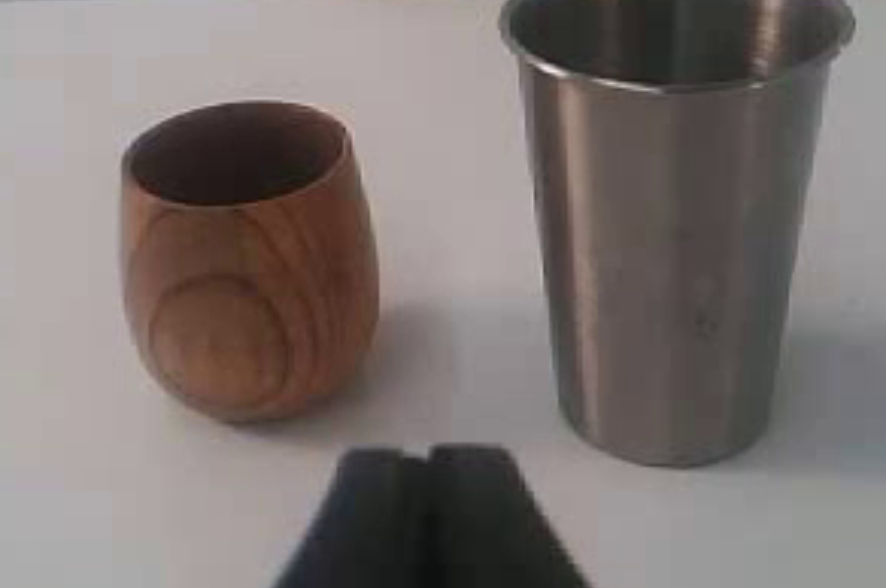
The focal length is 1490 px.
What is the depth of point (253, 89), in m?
0.620
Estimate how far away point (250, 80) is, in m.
0.630
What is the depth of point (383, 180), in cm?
54.6
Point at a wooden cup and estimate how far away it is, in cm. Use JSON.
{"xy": [244, 213], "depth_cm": 37.8}
